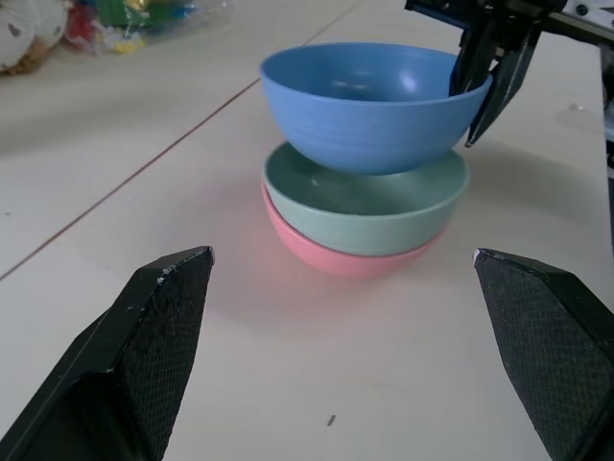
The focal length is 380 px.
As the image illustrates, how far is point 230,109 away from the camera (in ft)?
1.213

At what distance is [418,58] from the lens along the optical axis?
0.848 ft

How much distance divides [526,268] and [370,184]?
8.63 inches

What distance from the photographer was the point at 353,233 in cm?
19.5

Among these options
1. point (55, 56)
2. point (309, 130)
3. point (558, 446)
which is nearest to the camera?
point (558, 446)

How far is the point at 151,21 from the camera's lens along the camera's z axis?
45.4 cm

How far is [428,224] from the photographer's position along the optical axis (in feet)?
0.657

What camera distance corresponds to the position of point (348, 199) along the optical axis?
286 mm

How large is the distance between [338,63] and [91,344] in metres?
0.264

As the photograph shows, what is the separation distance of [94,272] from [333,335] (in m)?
0.155

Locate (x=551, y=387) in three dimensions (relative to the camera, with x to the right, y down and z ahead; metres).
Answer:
(0.046, 0.029, 0.070)

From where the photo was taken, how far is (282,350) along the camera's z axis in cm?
21.2

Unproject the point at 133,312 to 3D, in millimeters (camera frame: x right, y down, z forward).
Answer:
(-30, 14, 65)

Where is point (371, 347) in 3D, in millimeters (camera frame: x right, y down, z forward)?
(38, 67, 219)

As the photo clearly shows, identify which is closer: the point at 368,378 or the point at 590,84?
the point at 368,378

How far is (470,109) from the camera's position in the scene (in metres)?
0.197

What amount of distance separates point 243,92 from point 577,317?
38.7cm

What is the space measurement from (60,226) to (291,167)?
0.539 ft

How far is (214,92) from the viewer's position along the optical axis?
1.287ft

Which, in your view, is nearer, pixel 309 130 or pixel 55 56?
pixel 309 130

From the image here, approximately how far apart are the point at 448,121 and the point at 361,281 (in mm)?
110

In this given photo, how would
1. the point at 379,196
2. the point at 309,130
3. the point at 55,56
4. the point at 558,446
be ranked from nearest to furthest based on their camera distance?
the point at 558,446
the point at 309,130
the point at 379,196
the point at 55,56
